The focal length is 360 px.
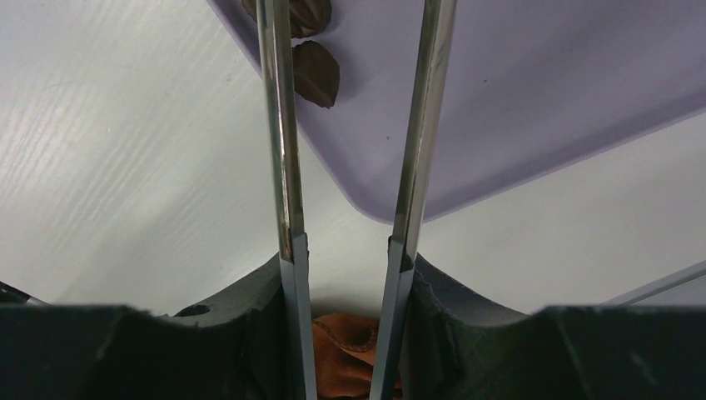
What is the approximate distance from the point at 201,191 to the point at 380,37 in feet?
0.434

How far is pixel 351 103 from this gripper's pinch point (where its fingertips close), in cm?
6.8

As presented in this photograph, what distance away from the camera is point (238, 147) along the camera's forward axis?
0.193 meters

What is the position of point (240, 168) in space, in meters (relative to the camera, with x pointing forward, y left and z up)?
(0.200, 0.062, 0.018)

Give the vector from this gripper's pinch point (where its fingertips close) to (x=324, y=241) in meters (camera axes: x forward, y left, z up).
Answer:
(0.079, 0.015, -0.009)

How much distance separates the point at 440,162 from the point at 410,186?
0.109 meters

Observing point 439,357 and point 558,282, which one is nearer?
point 439,357

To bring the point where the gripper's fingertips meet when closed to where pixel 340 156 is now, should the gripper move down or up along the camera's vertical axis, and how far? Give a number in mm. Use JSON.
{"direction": "up", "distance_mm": 40}

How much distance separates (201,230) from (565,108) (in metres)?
0.215

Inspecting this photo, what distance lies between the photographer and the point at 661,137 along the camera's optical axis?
0.586ft

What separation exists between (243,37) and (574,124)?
15.9 centimetres

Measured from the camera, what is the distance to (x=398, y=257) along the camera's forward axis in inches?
3.76

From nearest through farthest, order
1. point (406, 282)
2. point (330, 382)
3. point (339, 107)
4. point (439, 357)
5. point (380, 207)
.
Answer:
point (439, 357), point (406, 282), point (339, 107), point (380, 207), point (330, 382)

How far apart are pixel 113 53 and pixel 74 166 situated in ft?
0.256

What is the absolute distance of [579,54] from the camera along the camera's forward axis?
156 millimetres

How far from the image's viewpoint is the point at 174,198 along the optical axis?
215 millimetres

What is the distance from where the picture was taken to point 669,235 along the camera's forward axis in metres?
0.214

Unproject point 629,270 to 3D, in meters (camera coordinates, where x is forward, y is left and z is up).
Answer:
(0.233, -0.182, -0.045)

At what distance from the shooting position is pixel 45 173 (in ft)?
0.685

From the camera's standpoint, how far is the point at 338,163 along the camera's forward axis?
19.1 cm

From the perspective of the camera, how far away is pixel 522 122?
17.5 centimetres

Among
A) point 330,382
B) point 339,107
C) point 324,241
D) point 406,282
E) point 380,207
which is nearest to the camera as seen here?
point 406,282

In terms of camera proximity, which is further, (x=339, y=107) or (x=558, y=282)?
(x=558, y=282)

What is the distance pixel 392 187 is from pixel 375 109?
0.045 metres

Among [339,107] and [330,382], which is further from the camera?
[330,382]

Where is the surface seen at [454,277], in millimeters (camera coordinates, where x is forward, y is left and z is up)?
(243, -70, -51)

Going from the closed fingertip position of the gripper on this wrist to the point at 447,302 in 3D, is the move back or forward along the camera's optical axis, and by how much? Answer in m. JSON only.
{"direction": "back", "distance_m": 0.071}
